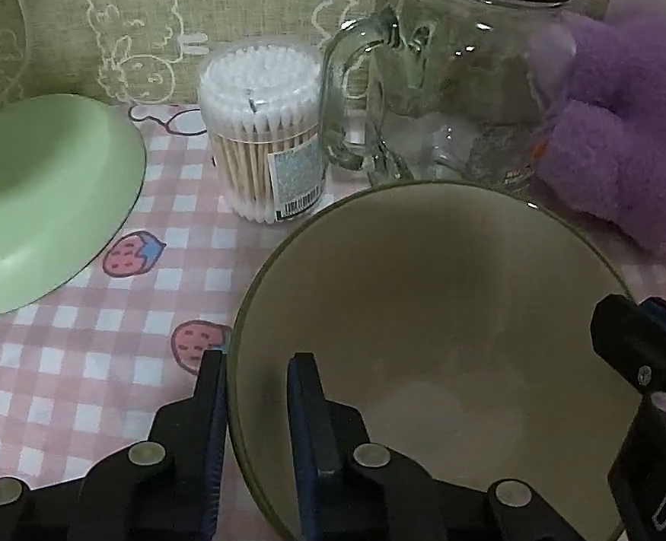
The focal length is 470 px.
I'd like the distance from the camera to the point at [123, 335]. It's roughly 19.3 centimeters from the lens.
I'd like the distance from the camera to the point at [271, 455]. It's roughly 11.0 centimeters from the lens.
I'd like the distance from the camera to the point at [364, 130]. It's roughly 19.3 centimeters from the lens.
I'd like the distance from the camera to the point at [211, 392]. It's roughly 9.7 centimeters from the lens.
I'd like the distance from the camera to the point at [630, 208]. It's roughly 21.2 centimeters from the lens.
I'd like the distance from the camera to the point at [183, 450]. It's roughly 8.0 centimeters from the lens.
